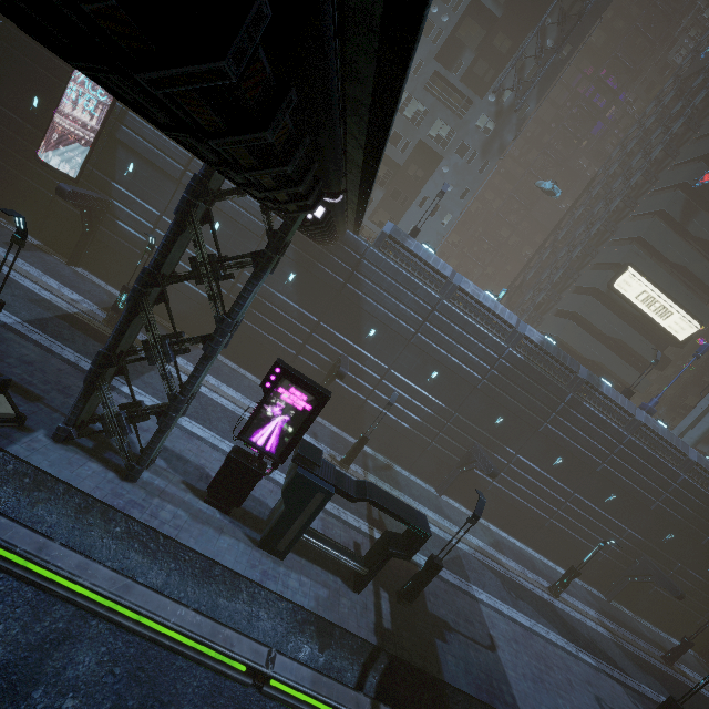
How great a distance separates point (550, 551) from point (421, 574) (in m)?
21.4

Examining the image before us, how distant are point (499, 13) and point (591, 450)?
128ft

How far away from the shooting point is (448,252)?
196 ft

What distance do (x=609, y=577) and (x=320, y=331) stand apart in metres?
32.1

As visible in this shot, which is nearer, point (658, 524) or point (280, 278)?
point (280, 278)

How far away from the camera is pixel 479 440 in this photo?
87.4ft

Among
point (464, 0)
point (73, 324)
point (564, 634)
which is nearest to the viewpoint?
point (73, 324)

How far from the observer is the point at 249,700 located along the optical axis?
32.1 ft

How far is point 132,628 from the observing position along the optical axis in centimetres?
943

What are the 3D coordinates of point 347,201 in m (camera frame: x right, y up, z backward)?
(-0.27, 5.69, -13.14)

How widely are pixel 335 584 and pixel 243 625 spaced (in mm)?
3705

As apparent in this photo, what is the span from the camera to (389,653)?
12.5 metres

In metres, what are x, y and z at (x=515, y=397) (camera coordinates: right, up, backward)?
(11.76, -3.11, -25.86)

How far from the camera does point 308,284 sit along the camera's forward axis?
2391 cm

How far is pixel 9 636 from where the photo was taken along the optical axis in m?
8.06

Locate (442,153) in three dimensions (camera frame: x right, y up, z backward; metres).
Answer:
(8.66, 19.78, -34.88)

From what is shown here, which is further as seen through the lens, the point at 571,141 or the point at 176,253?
the point at 571,141

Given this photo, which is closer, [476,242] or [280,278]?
[280,278]

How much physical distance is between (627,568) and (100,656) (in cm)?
3717

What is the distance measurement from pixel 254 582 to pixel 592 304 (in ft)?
127

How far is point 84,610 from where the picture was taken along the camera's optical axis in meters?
9.27

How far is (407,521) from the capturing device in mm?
13102

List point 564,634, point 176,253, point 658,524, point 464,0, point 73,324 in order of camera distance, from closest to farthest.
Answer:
point 176,253, point 73,324, point 564,634, point 658,524, point 464,0
